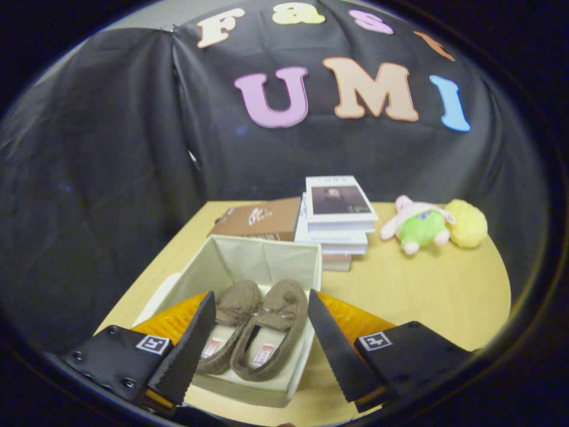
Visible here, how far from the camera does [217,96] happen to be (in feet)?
2.34

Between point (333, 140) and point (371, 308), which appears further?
point (333, 140)

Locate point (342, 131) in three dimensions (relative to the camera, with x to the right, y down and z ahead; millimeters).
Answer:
(245, -384, 708)

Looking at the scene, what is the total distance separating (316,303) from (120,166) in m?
0.75

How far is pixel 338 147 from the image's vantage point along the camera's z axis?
75.8 cm

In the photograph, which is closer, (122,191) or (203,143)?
(122,191)

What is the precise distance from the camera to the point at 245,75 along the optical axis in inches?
24.80

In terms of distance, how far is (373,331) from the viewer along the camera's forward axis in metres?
0.08

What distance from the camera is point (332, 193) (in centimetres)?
55.1

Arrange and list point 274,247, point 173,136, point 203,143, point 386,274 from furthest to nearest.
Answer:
point 203,143 → point 173,136 → point 386,274 → point 274,247

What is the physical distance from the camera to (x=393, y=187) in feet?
2.56

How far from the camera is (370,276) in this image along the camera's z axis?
0.40 meters

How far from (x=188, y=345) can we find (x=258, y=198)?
0.96m

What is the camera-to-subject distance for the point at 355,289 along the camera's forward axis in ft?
1.23

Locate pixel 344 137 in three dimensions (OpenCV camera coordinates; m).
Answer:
(0.254, -0.360, 0.722)

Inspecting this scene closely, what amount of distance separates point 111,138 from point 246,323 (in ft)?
2.54

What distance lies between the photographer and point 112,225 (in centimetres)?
46.8

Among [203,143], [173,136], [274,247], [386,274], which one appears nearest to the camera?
[274,247]

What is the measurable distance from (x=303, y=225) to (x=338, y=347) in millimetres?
401

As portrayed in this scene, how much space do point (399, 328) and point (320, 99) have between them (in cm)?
82.9

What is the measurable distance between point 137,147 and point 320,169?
776 mm

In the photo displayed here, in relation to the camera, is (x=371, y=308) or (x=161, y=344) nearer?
(x=161, y=344)

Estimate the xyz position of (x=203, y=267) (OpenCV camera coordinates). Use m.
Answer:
(-0.133, 0.103, 0.290)
